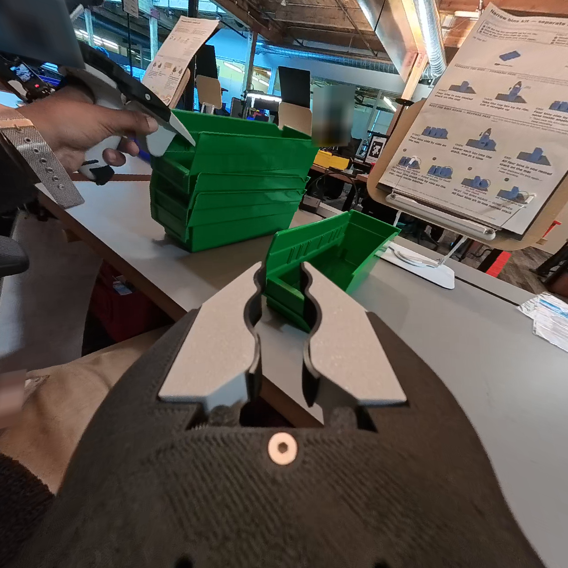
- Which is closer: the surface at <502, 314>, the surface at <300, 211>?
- The surface at <502, 314>
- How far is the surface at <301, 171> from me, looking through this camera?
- Roughly 46.7 centimetres
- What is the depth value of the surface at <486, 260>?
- Roughly 181.8 centimetres
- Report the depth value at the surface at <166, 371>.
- Roughly 7.0 centimetres
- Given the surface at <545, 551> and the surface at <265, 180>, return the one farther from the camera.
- The surface at <265, 180>
